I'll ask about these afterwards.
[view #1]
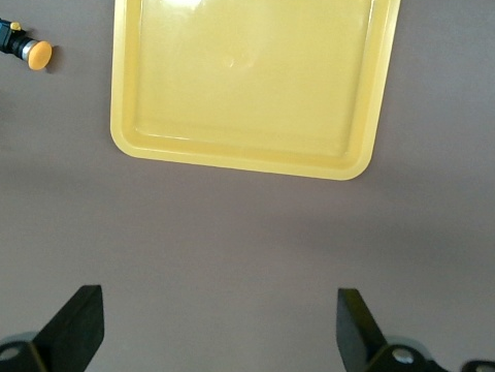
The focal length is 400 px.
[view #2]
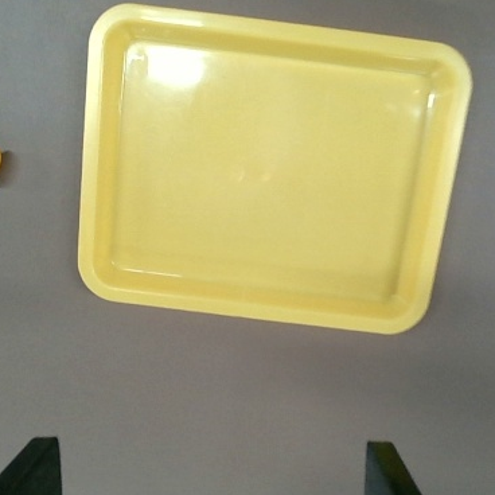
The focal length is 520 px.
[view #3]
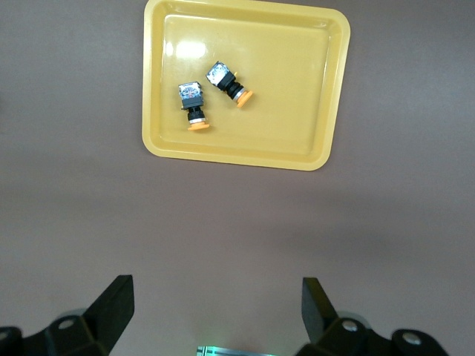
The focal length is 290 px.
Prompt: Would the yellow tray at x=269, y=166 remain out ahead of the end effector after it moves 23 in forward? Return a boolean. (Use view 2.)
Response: false

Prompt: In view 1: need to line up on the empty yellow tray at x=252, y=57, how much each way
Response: 0.7 in right, 5.4 in up

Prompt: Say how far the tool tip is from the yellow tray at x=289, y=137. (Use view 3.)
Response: about 15.9 in

